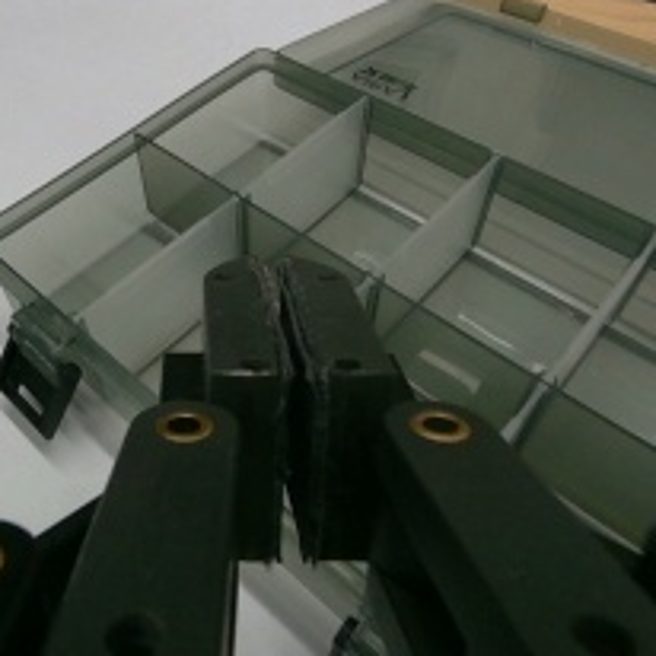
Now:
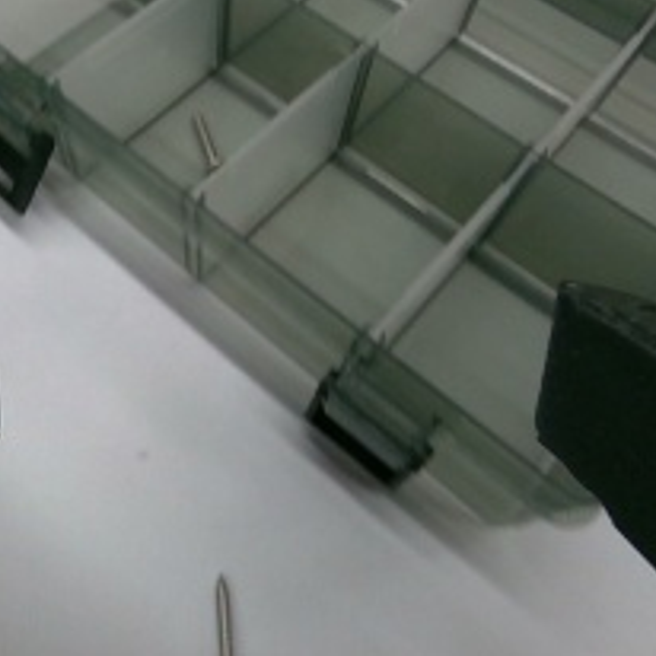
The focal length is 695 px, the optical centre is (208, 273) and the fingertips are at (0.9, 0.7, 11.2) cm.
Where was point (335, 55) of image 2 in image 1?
[347, 282]
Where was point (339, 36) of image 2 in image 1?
[346, 266]
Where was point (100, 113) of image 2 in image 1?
[121, 344]
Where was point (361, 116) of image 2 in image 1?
[377, 334]
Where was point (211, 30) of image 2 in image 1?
[231, 255]
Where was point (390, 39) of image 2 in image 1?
[396, 268]
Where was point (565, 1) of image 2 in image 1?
[568, 221]
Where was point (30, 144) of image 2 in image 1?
[58, 374]
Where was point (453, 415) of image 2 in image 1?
out of view
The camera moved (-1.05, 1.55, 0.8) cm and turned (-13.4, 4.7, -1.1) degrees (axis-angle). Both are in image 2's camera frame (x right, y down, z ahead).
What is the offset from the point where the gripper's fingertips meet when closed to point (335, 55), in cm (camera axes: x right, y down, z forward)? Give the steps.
Match in image 1: (347, 282)
Lens distortion: small
With the camera's turn undone = (347, 282) rotated by (13.4, -4.7, 1.1) degrees = (292, 120)
Shift in y = 120 - 55 = 65 px
Pixels from centre = 120 - 273 = -153 px
Depth = (focal length * move down - pixels from centre * move ahead) / shift = (695 * 1.55 - (-153) * 0.8) / 65 = (1077.25 - (-122.4)) / 65 = 1199.65 / 65 = 18.5 cm
Right of the camera = (x - centre x) * depth / focal length = (335 - 208) * 18.5 / 695 = 3.4 cm
Down from the camera = (y - centre y) * depth / focal length = (55 - 273) * 18.5 / 695 = -5.8 cm
Offset = (right, down, depth) - fingertips = (3.4, -5.8, 18.5) - (0.9, 0.7, 11.2) = (2.5, -6.5, 7.3) cm
Would the fingertips close on that exact spot? no
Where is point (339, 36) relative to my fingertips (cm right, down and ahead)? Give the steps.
Match in image 1: (346, 266)
Lens distortion: small
With the camera's turn undone = (346, 266) rotated by (13.4, -4.7, 1.1) degrees = (292, 103)
Shift in y = 103 - 36 = 67 px
Pixels from centre = 103 - 273 = -170 px
Depth = (focal length * move down - pixels from centre * move ahead) / shift = (695 * 1.55 - (-170) * 0.8) / 67 = (1077.25 - (-136)) / 67 = 1213.25 / 67 = 18.1 cm
Right of the camera = (x - centre x) * depth / focal length = (339 - 208) * 18.1 / 695 = 3.4 cm
Down from the camera = (y - centre y) * depth / focal length = (36 - 273) * 18.1 / 695 = -6.2 cm
Offset = (right, down, depth) - fingertips = (3.4, -6.2, 18.1) - (0.9, 0.7, 11.2) = (2.5, -6.9, 6.9) cm
Would the fingertips close on that exact spot? no
